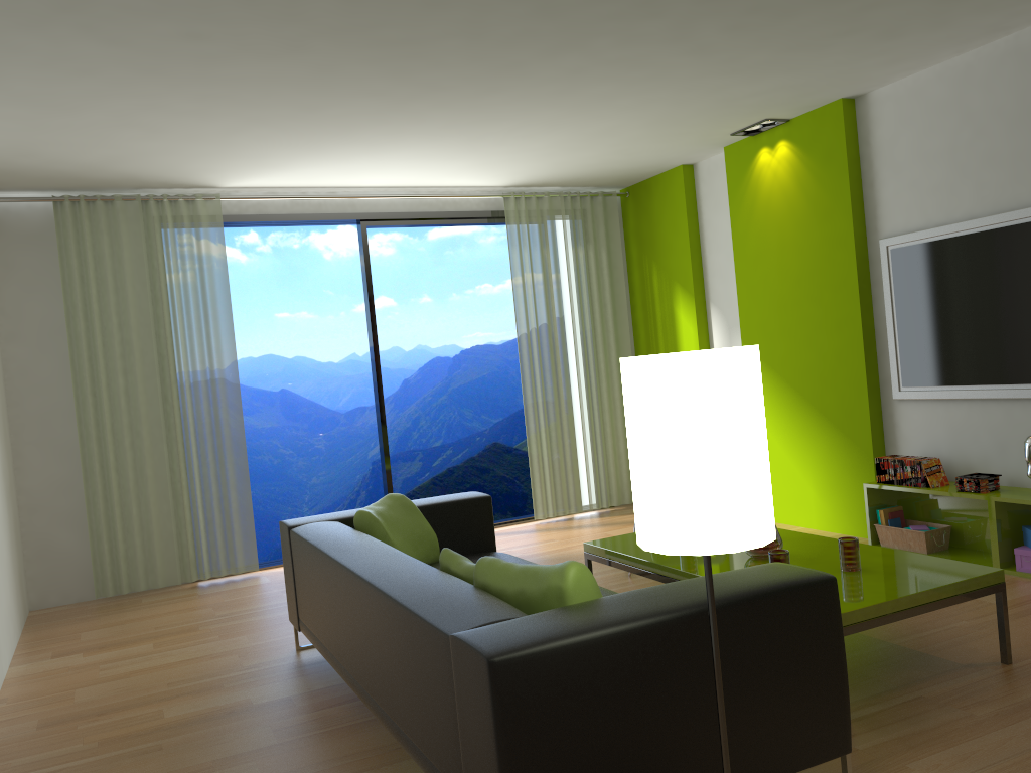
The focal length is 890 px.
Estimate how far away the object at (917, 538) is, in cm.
499.9
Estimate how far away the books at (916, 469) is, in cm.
497.5
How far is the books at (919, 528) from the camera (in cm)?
494.1
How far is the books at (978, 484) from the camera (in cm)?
460.5
